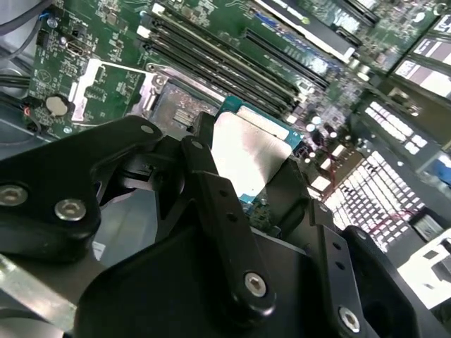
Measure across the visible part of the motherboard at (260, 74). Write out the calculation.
True size ~ 33.1 cm
Opposite edges: (32, 74), (387, 74)
Apparent size = 387 - 32 = 355 px
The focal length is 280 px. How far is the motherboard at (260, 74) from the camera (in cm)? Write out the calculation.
Distance from the camera = focal length * true size / apparent size = 280 * 33.1 / 355 = 26.1 cm
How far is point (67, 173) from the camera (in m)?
0.074
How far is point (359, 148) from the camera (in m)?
0.267
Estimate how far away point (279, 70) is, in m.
0.253
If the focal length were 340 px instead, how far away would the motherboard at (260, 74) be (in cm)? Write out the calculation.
Distance from the camera = focal length * true size / apparent size = 340 * 33.1 / 355 = 31.7 cm
